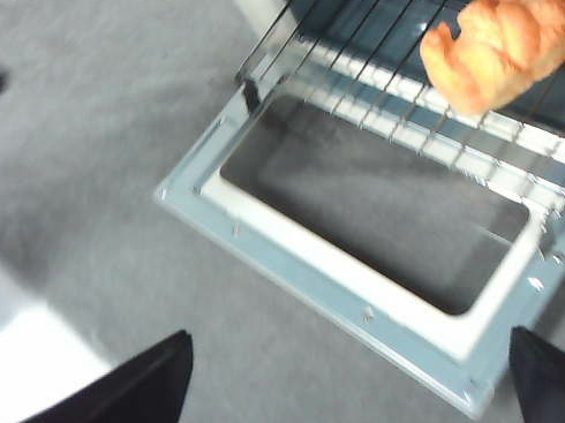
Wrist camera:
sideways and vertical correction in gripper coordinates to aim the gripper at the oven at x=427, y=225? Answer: right: 0.056 m; down: 0.070 m
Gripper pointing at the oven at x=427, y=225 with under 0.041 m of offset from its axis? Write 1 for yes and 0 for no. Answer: 0
